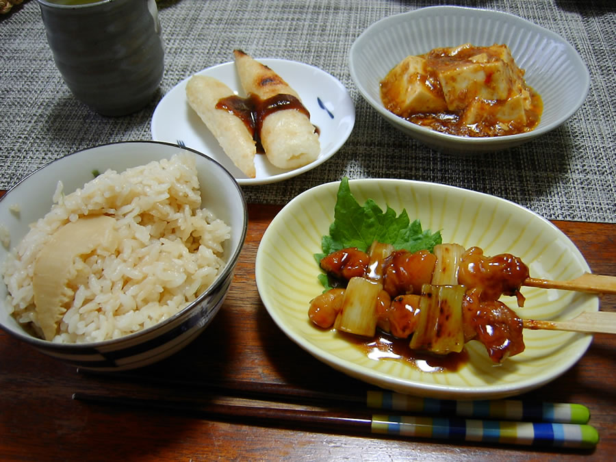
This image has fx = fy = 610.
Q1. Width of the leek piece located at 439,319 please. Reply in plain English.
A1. The leek piece located at 439,319 has a width of 19 mm.

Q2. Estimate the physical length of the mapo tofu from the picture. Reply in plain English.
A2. In the real world, the longest dimension of the mapo tofu is about 103 mm.

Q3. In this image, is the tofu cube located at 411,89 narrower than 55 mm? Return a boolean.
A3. true

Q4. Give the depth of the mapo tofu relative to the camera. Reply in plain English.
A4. The mapo tofu is at a depth of 387 mm.

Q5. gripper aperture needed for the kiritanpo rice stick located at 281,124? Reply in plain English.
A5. Measured across, the kiritanpo rice stick located at 281,124 comes to 30 mm.

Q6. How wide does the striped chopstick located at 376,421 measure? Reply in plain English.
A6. Side to side, the width of the striped chopstick located at 376,421 is about 7 mm.

